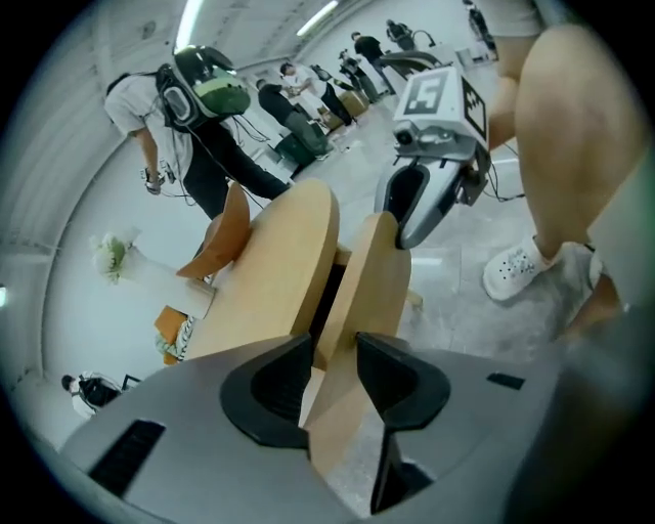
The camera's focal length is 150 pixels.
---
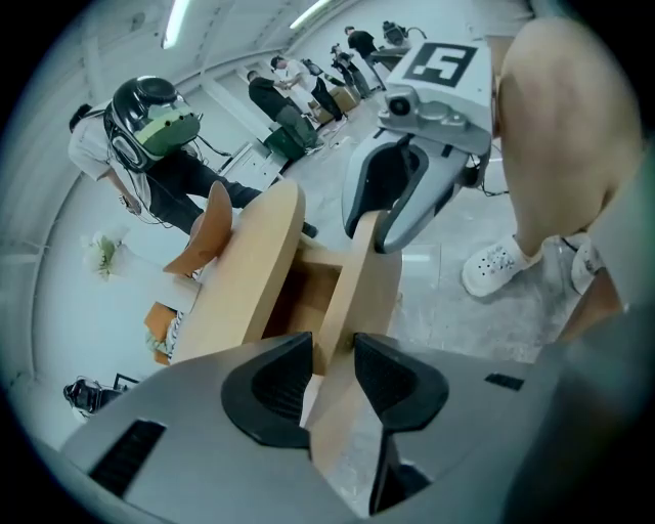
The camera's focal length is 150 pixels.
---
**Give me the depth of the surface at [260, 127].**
Approximately 231 centimeters

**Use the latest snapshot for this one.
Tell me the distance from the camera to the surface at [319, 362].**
Approximately 9 centimeters

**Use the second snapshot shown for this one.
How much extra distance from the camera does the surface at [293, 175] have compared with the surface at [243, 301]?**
Approximately 206 centimeters

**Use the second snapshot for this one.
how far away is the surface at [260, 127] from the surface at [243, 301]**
Approximately 366 centimeters

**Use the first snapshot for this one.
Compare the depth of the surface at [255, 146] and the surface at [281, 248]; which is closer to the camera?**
The surface at [281, 248]

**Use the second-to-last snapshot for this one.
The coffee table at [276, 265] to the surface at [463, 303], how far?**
Approximately 49 centimeters

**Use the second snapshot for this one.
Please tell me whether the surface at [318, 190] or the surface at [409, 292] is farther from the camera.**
The surface at [318, 190]

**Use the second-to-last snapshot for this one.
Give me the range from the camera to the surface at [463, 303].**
Approximately 35 centimeters

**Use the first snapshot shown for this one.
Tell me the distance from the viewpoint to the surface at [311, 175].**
Approximately 213 centimeters

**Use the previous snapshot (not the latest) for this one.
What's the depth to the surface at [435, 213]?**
Approximately 13 centimeters

